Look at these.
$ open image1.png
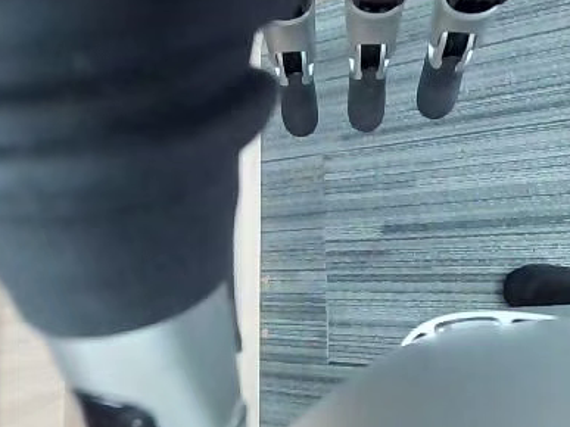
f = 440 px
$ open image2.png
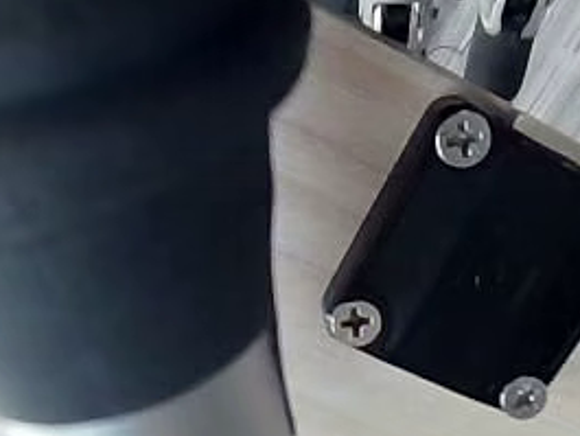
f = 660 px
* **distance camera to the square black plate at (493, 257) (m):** 0.109
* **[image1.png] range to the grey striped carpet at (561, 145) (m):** 0.513
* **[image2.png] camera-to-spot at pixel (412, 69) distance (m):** 0.105
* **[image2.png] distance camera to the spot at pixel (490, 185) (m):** 0.105
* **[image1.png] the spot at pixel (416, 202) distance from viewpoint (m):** 0.595
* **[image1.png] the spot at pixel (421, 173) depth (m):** 0.595
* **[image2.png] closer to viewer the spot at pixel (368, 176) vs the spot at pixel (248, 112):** spot at pixel (248, 112)
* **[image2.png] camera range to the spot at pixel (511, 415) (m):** 0.119
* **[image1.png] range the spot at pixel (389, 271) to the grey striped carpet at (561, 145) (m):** 0.262
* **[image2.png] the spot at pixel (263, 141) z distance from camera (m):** 0.056
